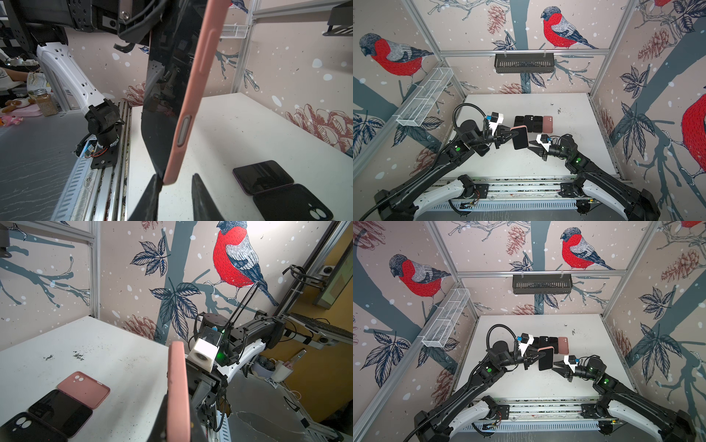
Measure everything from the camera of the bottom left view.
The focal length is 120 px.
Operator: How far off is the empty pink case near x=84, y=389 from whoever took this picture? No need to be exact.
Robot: 0.42 meters.
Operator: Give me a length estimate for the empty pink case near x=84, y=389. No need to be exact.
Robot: 0.15 meters.
